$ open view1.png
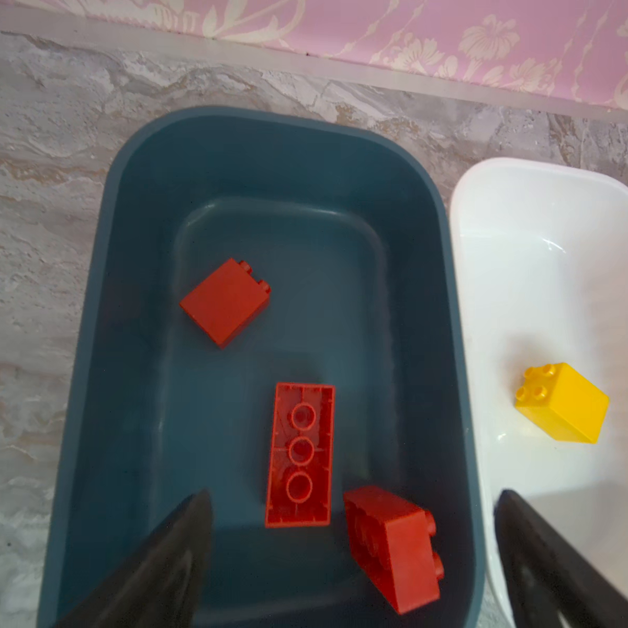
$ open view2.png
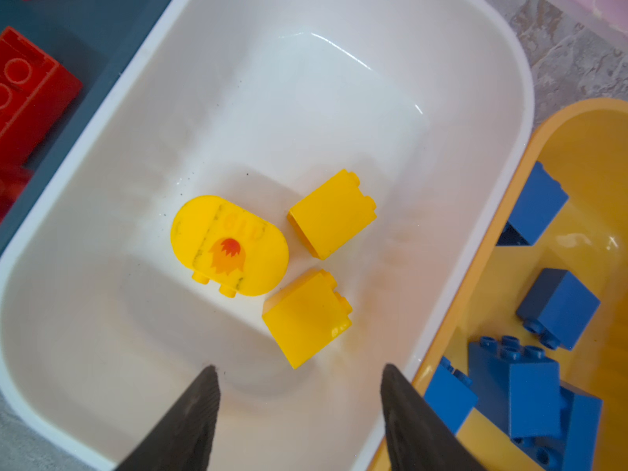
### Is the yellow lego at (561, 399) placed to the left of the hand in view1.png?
No.

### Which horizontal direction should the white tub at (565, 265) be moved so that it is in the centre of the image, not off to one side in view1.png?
Left.

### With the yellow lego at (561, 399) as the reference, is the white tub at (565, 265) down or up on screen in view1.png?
Up.

